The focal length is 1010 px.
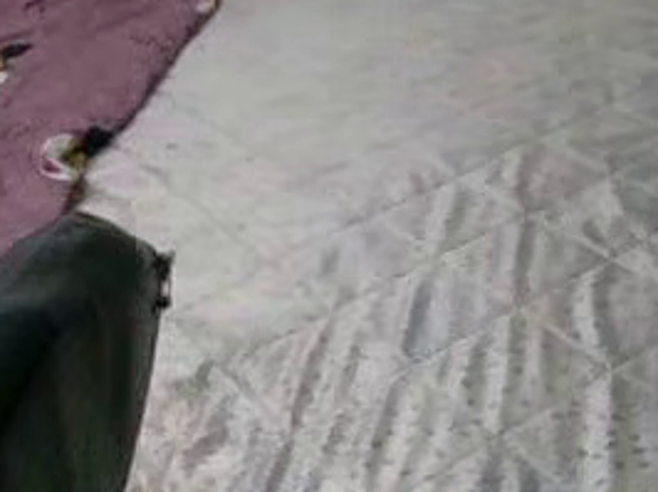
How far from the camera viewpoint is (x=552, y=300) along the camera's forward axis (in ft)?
2.456

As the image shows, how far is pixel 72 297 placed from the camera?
80 mm

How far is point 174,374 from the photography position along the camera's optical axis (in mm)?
769

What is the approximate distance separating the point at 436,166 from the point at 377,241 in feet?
0.407

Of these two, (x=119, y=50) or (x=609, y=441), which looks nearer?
(x=609, y=441)

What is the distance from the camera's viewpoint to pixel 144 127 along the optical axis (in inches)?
45.13

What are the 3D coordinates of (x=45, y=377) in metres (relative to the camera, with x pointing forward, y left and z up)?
(0.074, 0.020, -0.009)

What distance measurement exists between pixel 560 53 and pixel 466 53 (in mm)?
106

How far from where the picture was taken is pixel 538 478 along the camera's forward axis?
61.0 centimetres

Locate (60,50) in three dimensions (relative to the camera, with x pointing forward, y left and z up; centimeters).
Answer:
(132.6, 33.9, 24.7)

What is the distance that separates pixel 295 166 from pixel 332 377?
32.1 centimetres

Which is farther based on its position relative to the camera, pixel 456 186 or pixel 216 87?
pixel 216 87

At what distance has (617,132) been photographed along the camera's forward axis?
93.1 cm

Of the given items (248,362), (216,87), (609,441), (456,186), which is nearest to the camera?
(609,441)

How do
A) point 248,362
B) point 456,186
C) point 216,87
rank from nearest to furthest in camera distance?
1. point 248,362
2. point 456,186
3. point 216,87

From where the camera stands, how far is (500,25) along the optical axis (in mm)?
1186

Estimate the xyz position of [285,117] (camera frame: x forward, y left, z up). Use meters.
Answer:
(1.093, 0.044, 0.136)

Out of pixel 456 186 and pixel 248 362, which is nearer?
pixel 248 362

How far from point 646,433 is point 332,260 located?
31.5 centimetres

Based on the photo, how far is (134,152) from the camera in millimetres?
1097

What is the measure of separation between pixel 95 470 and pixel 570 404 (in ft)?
1.974

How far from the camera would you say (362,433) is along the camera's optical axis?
67.5cm

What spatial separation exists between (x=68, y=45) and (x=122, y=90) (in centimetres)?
17.5
